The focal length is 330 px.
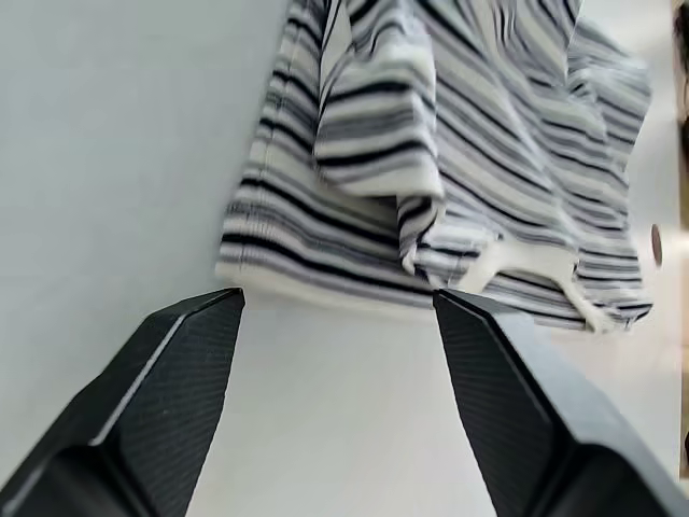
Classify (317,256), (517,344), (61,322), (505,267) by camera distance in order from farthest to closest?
1. (505,267)
2. (317,256)
3. (61,322)
4. (517,344)

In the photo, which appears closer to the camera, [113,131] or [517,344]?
[517,344]

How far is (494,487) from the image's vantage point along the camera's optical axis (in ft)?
0.22

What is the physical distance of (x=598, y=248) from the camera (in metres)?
0.21

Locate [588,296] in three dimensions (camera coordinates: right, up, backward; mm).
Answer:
(150, -12, -200)

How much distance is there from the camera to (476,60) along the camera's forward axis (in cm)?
14.8

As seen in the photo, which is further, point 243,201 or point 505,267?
point 505,267

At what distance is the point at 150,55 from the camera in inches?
3.76

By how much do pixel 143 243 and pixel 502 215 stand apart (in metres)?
0.16

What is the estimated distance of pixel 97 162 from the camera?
0.290 feet

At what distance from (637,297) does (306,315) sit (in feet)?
0.82

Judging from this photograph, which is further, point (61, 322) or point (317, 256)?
point (317, 256)

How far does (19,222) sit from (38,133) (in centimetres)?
2.4

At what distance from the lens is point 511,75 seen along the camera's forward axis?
0.576 ft

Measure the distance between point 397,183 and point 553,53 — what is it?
6.67 inches

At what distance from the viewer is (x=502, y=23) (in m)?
0.16

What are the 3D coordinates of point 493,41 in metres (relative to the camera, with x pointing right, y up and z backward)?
(0.074, 0.116, -0.161)

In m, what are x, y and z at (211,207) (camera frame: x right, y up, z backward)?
(-0.040, 0.021, -0.099)

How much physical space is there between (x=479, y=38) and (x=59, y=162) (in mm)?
171

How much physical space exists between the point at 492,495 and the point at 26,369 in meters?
0.11

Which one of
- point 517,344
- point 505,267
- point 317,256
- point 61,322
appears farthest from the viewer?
point 505,267

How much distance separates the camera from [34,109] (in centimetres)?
8.2

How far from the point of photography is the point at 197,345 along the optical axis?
0.07 meters
